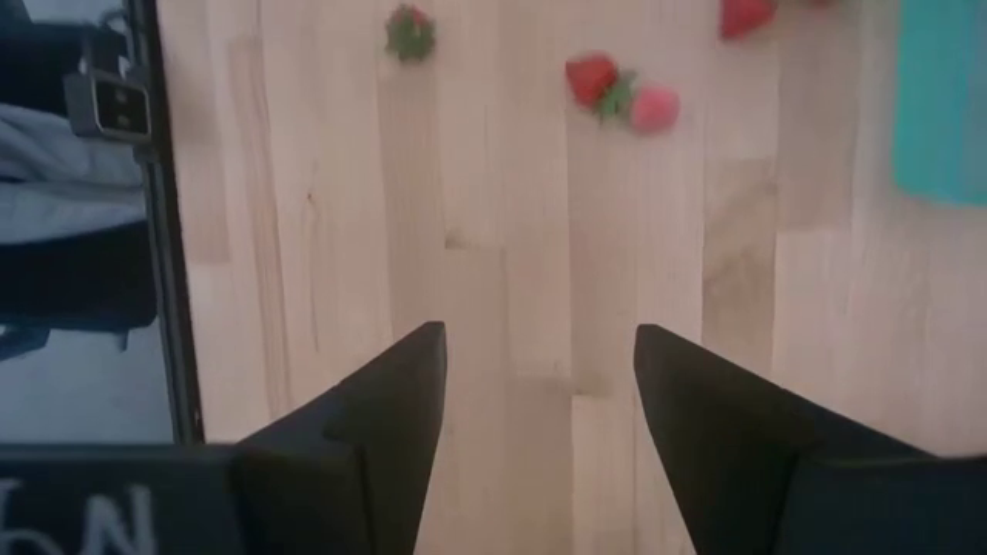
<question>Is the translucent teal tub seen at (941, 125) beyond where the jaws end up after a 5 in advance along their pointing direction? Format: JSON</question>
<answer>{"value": true}</answer>
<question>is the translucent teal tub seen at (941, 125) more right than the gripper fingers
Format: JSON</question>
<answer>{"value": true}</answer>
